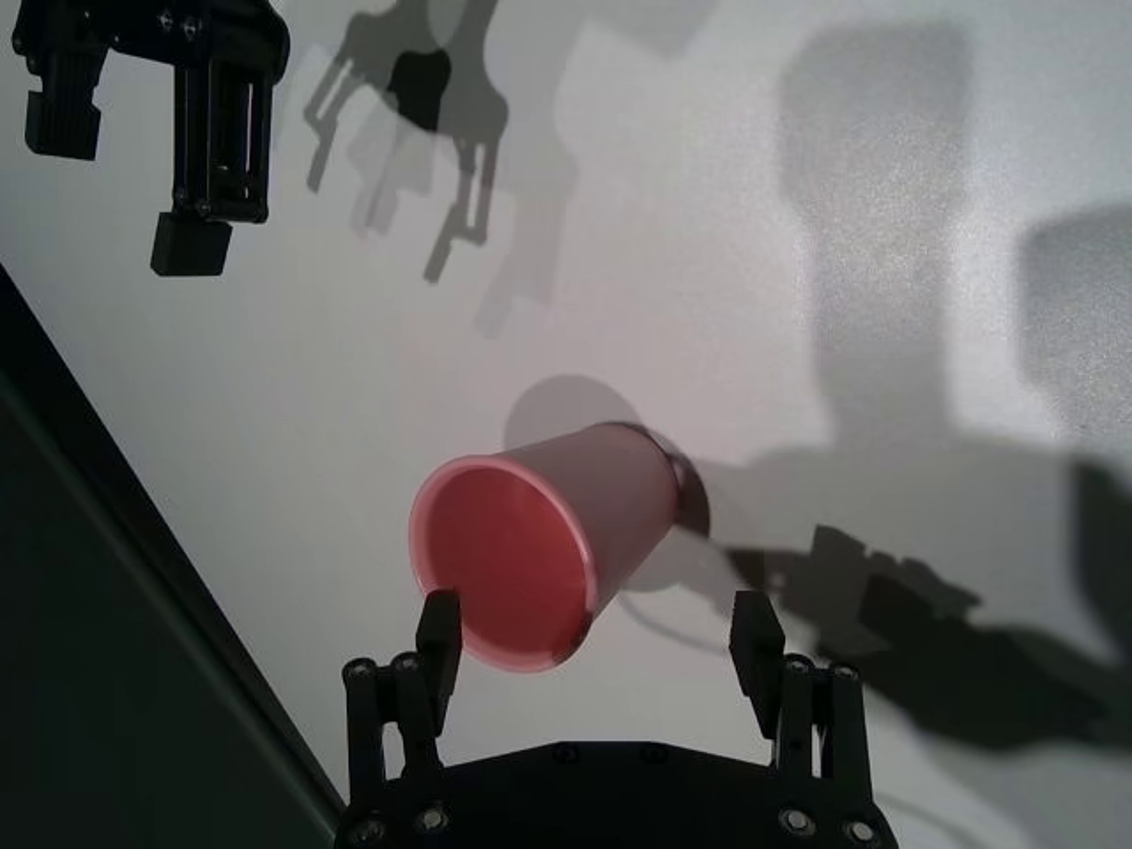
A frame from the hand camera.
- Work out how long the cup is. Report lengths in cm. Digits only.
= 9.3
- open gripper how much for the cup (cm)? Digits only.
= 6.1
- Depth reading at the cup (cm)? Digits only.
= 25.4
